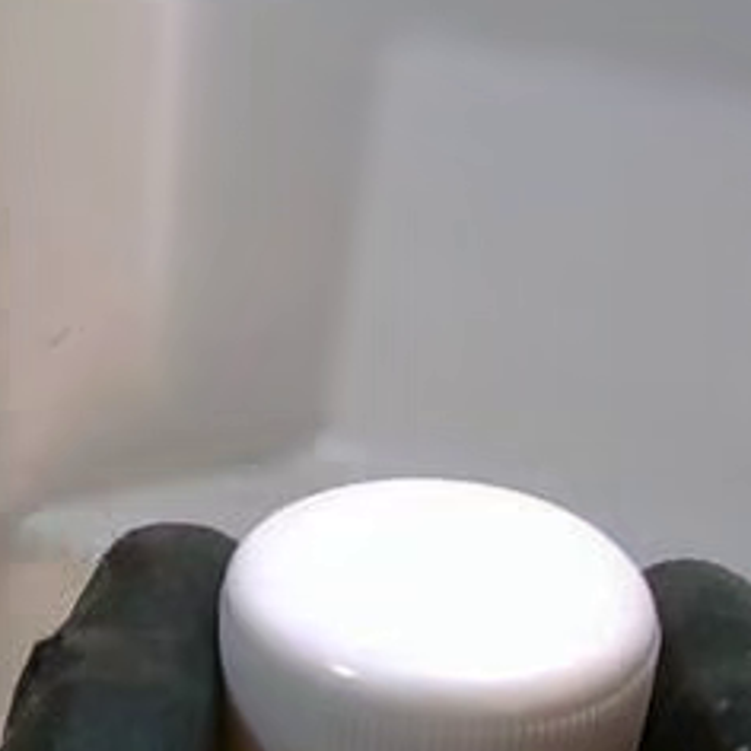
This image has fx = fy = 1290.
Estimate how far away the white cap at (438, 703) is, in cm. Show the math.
True size ~ 2.5 cm
Edge pixels: (233, 703), (644, 703)
Size in the image = 644 - 233 = 411 px
Distance = focal length * true size / size in the image = 1290 * 2.5 / 411 = 7.8 cm
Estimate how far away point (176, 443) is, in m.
0.303
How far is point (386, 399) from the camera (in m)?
0.312
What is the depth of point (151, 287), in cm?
29.1
